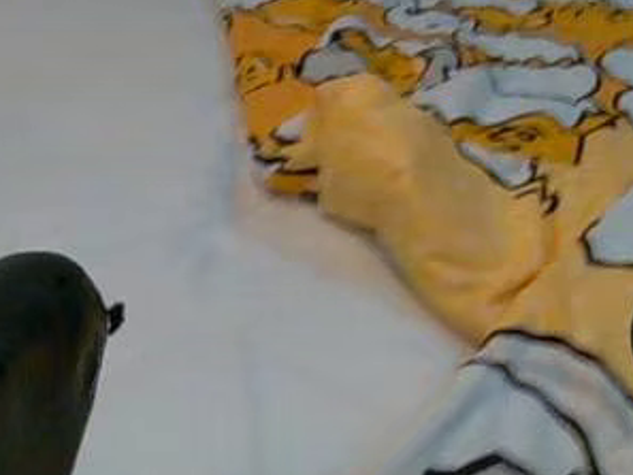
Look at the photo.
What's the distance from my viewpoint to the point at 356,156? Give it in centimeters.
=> Approx. 50.8 centimeters
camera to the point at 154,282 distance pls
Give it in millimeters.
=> Approx. 482 millimeters
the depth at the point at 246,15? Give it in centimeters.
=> Approx. 89.6 centimeters
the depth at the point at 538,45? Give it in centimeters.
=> Approx. 87.7 centimeters
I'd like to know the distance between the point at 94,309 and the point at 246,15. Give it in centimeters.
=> Approx. 82.9 centimeters
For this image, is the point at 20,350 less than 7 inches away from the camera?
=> Yes
